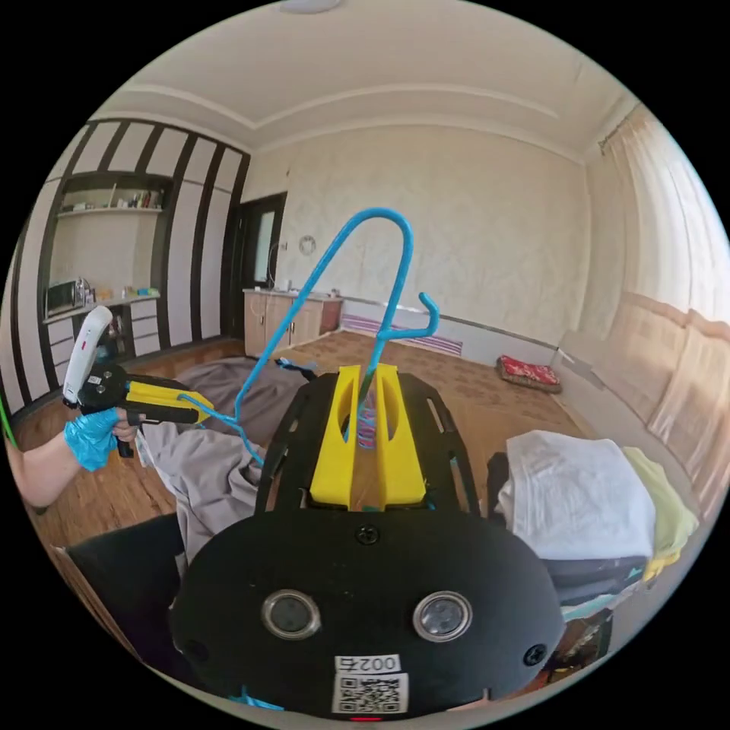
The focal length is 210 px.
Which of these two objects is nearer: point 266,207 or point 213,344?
point 266,207

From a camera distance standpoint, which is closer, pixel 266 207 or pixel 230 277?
pixel 266 207

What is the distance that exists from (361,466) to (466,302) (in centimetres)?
205.4

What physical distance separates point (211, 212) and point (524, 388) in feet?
15.32

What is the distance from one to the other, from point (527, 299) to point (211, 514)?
2.75 metres

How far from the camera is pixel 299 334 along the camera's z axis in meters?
2.30

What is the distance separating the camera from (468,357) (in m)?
2.19

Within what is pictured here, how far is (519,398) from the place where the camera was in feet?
4.43

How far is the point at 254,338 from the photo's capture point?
2581mm

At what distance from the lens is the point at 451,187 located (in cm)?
174.4

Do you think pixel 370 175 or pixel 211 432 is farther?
pixel 370 175

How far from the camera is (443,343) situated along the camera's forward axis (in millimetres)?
2221

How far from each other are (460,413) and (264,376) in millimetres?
1033

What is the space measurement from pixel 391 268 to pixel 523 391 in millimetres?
1822

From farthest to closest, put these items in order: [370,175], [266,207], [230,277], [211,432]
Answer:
1. [230,277]
2. [266,207]
3. [370,175]
4. [211,432]

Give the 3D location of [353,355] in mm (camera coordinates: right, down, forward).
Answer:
(-114, -84, 1699)

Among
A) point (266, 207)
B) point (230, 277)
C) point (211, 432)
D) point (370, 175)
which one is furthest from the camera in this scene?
point (230, 277)

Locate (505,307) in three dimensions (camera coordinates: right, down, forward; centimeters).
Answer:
(146.3, -62.0, 193.8)

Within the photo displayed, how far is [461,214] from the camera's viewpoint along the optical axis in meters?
1.81

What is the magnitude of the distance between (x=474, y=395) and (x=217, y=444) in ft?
4.64

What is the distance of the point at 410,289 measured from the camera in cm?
221.5

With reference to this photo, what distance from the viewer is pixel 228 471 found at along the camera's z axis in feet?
1.44

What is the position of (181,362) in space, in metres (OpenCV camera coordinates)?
(-2.617, -0.050, 2.287)
